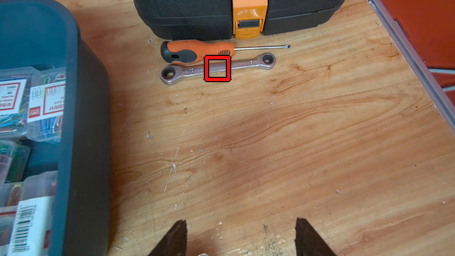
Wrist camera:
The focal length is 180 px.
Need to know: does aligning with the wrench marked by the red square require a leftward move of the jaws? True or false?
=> true
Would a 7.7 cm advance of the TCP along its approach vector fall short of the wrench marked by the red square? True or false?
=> true
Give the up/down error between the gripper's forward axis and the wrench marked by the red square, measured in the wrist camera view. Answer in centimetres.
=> up: 4.9 cm
